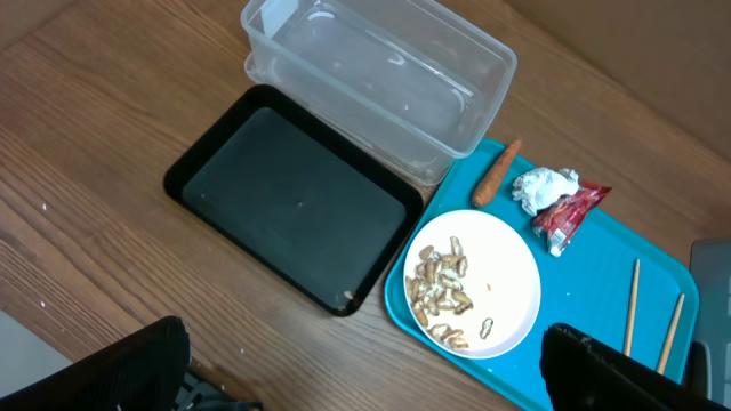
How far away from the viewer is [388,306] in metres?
0.45

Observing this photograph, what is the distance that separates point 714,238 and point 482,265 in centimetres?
39.8

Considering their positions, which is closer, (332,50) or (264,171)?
(264,171)

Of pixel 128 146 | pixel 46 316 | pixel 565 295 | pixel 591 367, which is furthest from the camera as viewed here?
pixel 565 295

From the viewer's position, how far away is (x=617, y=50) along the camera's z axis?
609 mm

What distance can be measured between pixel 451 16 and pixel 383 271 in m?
0.34

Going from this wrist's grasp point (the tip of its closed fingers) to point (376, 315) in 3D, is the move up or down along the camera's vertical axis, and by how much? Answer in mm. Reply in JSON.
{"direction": "down", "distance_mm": 99}

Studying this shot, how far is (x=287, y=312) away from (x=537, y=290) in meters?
0.32

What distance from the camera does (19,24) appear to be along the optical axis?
1.542 ft

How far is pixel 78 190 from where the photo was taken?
0.43m

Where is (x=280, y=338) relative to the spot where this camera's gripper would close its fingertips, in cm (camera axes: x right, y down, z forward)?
(-9.8, 11.8, 33.2)

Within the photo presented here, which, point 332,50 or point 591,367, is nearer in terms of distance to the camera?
point 591,367

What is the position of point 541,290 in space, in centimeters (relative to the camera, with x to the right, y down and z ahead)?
(24.1, 11.5, 50.8)

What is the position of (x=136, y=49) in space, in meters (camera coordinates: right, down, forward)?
(-0.308, -0.211, 0.493)

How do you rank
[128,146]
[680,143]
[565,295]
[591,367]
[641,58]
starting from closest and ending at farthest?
[591,367] < [128,146] < [565,295] < [641,58] < [680,143]

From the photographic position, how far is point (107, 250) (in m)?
0.42

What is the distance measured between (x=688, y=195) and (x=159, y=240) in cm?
79.7

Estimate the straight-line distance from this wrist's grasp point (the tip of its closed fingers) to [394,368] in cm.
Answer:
38.3

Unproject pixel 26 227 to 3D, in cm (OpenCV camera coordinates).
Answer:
(-37.7, 2.3, 40.8)

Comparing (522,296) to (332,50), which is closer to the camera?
(522,296)

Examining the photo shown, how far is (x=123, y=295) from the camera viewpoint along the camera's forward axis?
1.339 feet

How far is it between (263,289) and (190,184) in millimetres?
158

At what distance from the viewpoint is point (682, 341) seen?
519mm

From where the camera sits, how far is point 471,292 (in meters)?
0.48

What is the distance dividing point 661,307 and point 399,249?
0.41 meters

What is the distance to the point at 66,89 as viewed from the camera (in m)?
0.46

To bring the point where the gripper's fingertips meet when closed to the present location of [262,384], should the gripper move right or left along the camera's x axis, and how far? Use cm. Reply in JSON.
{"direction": "left", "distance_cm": 11.5}
